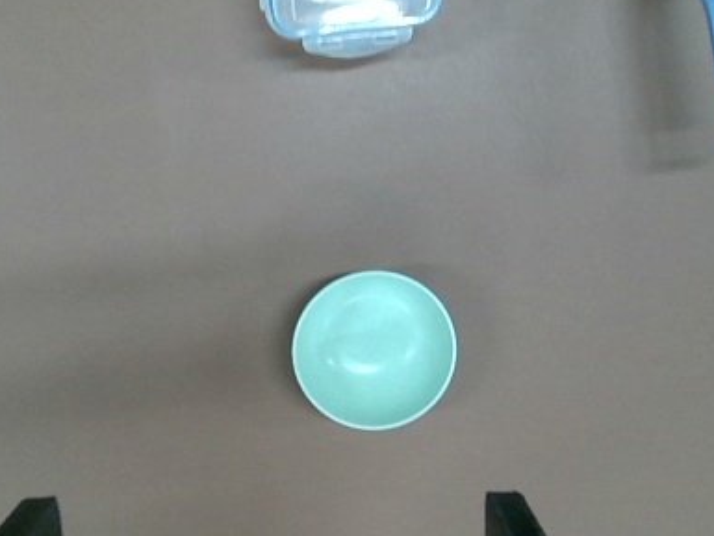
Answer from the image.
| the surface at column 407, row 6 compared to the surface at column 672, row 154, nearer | the surface at column 407, row 6 |
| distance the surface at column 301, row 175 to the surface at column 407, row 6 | 164 millimeters |
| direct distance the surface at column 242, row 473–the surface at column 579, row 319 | 333 millimeters |
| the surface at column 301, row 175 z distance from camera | 611 millimeters |
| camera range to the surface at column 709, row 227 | 636 millimeters |
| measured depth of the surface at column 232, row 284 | 624 millimeters |
